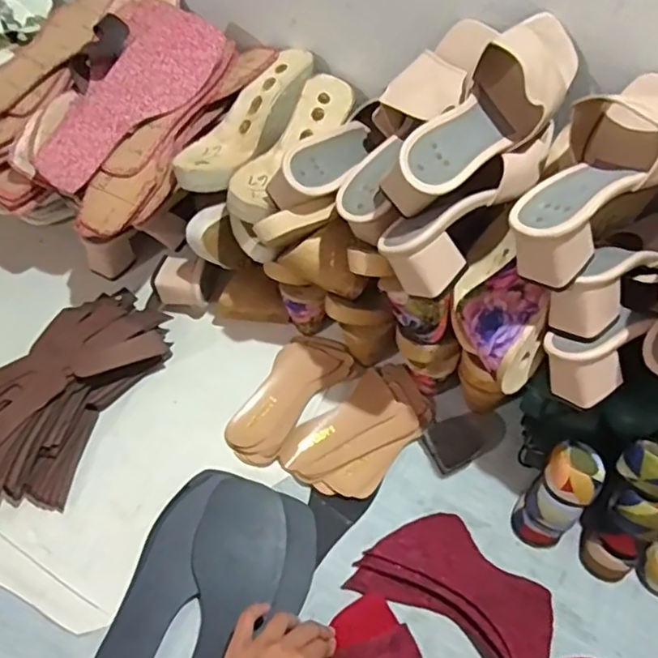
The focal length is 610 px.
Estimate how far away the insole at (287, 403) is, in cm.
71.4
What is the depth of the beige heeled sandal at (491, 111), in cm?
53.9
